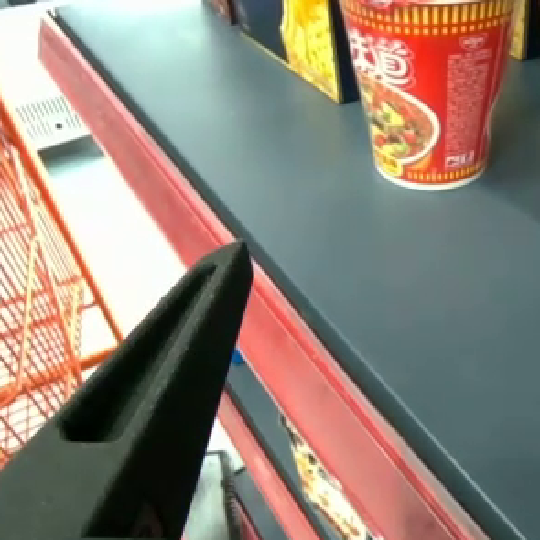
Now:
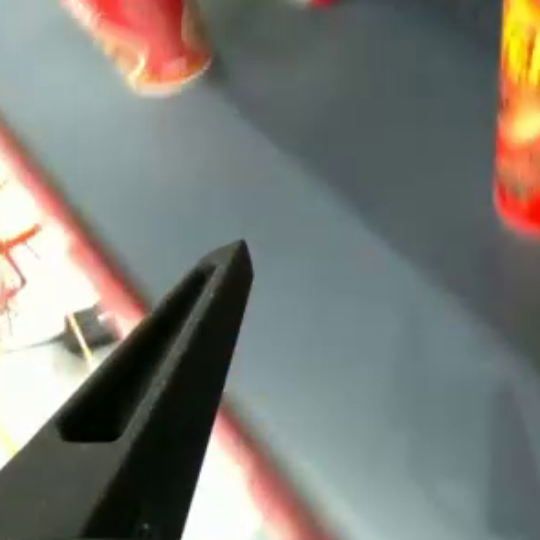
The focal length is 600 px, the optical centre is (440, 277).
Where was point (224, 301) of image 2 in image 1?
on the gripper
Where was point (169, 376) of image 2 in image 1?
on the gripper
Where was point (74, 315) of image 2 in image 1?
hidden
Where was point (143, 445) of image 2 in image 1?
on the gripper
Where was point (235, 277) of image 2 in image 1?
on the gripper
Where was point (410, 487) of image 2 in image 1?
out of view
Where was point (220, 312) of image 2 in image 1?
on the gripper
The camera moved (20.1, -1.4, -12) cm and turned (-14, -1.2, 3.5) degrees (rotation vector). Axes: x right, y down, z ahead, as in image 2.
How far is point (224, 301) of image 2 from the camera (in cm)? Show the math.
Match in image 1: it moves with the camera, so can't triangulate
Depth ≈ 10.6 cm
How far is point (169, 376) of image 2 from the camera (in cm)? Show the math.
Match in image 1: it moves with the camera, so can't triangulate
Depth ≈ 8.5 cm
